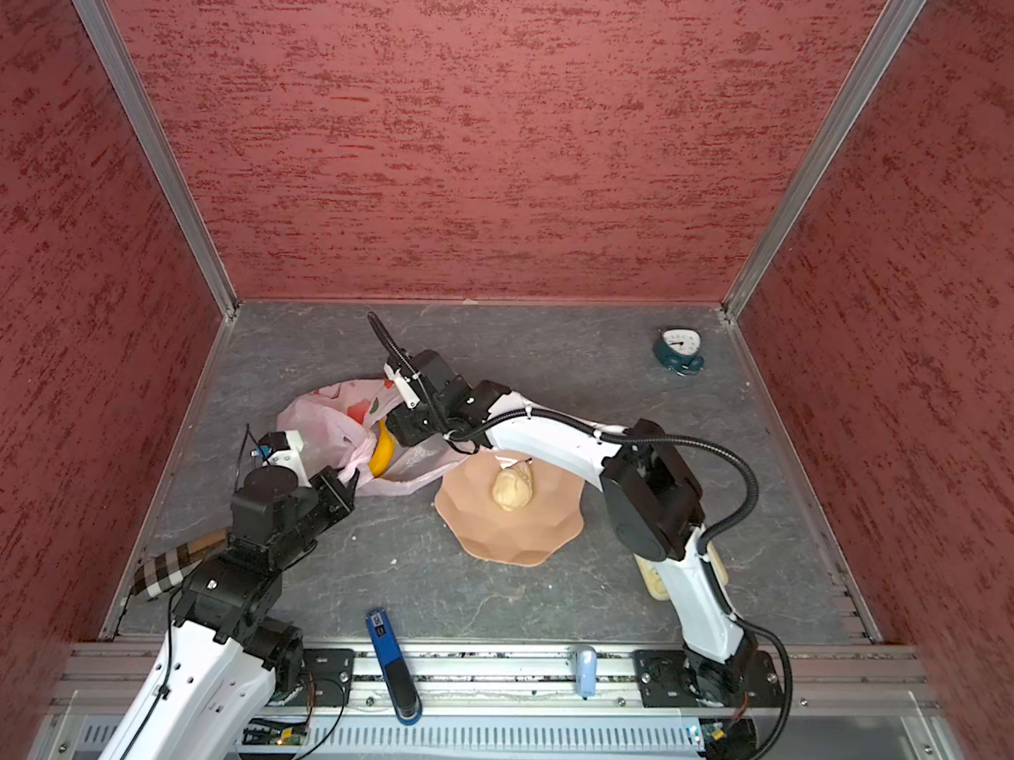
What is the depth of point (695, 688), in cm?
73.5
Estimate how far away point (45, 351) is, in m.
0.716
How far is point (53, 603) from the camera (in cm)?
74.8
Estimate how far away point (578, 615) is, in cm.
81.7
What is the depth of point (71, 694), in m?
0.742
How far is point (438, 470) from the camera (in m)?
0.821
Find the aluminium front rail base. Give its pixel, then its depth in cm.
(475, 705), 74.9 cm
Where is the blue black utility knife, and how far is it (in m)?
(405, 702), 0.691 m
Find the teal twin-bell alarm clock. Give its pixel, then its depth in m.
(670, 344), 1.105 m
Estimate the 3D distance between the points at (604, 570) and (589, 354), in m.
0.457
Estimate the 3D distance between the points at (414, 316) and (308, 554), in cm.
65.7
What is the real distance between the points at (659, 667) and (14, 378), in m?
0.953
